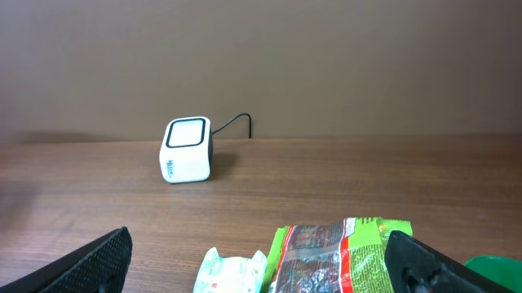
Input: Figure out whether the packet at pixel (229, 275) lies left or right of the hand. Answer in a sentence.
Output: Measured against the claw, the packet at pixel (229, 275) lies left.
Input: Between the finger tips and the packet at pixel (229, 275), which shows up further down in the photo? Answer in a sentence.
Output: In the photo, the packet at pixel (229, 275) appears further down.
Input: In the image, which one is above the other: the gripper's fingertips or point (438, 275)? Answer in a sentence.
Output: The gripper's fingertips appear above point (438, 275) in the image.
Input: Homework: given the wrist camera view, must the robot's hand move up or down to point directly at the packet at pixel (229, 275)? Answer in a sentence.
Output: In the wrist camera image, pointing straight at the packet at pixel (229, 275) requires the gripper to move down.
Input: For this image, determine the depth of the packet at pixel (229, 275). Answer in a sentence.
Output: Seen from the camera, the packet at pixel (229, 275) lies at a depth of 26.4 centimetres.
